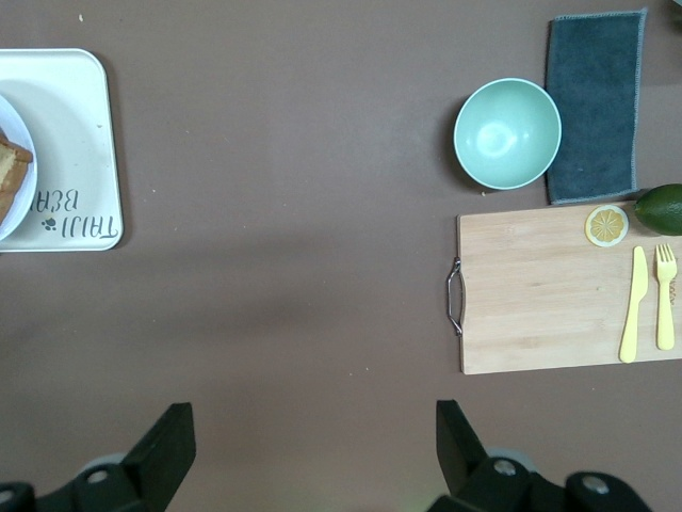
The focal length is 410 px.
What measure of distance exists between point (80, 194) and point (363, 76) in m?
0.42

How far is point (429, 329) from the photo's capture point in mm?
607

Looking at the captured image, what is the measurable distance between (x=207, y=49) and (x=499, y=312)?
0.54 m

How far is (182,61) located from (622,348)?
73.7 centimetres

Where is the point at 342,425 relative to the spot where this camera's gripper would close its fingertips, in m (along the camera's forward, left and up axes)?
(0.471, -0.010, -0.199)

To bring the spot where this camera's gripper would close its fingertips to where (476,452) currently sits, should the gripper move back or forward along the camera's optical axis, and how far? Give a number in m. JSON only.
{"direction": "back", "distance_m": 0.050}

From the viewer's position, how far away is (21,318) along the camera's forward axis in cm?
60.6

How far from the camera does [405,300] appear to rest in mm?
600

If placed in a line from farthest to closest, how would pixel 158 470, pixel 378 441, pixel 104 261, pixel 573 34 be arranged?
pixel 378 441 → pixel 104 261 → pixel 573 34 → pixel 158 470

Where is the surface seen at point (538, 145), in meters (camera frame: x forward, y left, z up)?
(0.528, -0.252, 0.144)

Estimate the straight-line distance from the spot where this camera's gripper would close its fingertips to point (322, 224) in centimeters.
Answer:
43.1

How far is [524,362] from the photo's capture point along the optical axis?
60.2cm

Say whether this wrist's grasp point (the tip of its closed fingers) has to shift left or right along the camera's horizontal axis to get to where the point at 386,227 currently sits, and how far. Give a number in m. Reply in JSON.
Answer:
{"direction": "right", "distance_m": 0.071}

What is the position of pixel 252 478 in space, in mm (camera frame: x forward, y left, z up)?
(653, 146, -352)

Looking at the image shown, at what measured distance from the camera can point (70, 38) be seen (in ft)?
1.77

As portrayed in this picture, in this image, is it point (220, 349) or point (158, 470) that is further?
point (220, 349)

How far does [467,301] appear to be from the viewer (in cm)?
58.8

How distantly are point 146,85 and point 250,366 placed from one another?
419mm

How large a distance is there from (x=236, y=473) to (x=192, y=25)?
65.8 cm

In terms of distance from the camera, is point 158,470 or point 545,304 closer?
point 158,470

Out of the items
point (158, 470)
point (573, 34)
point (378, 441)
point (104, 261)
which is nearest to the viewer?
point (158, 470)

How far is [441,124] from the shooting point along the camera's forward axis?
1.824 ft

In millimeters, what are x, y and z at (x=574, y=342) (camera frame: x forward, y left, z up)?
(597, -338, -124)

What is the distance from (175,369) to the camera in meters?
0.62

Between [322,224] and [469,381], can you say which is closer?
[322,224]

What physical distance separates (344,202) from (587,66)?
14.44 inches

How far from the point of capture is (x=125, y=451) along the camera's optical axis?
64.5cm
